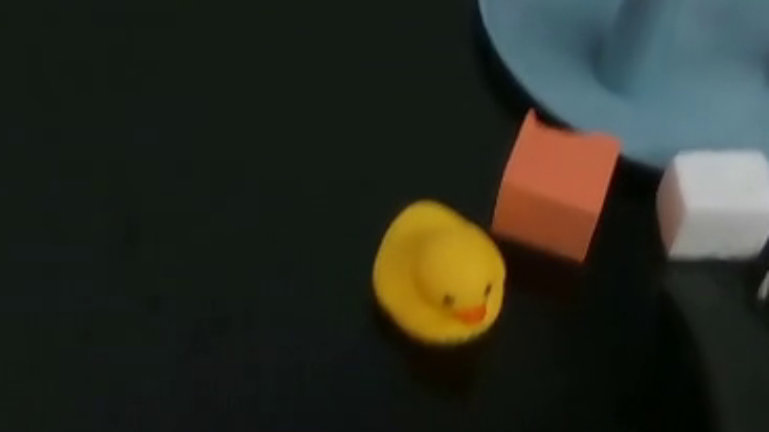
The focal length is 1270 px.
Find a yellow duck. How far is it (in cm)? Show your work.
Position in the image: (438, 273)
Edges: (379, 247), (499, 307)
Span in pixels = √((499 - 379)² + (307 - 247)²) = 134 px
Actual span ≈ 4.9 cm
Depth = focal length · actual span / span in pixels = 1270 · 4.9 / 134 = 46.4 cm
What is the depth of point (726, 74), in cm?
56.3
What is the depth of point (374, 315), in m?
0.477
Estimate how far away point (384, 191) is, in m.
0.518
